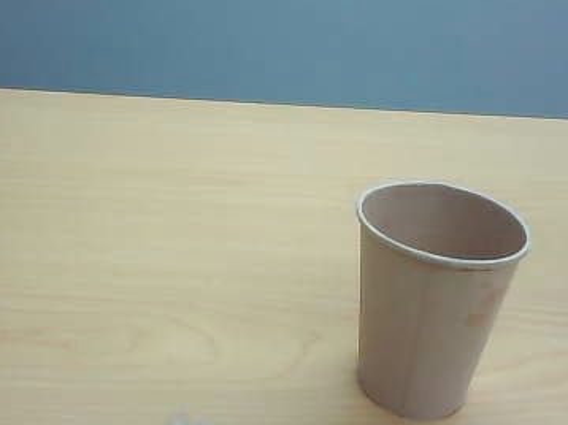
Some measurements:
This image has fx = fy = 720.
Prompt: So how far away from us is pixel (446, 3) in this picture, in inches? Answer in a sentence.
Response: Pixel (446, 3) lies at roughly 27.4 inches from the camera.

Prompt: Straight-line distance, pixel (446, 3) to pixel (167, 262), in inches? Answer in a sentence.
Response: Measured in 3D, the distance from pixel (446, 3) to pixel (167, 262) is 16.2 inches.

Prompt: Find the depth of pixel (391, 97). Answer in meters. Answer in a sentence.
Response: Pixel (391, 97) has a depth from the camera of 0.739 meters.

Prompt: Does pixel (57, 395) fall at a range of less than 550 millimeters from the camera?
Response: Yes.

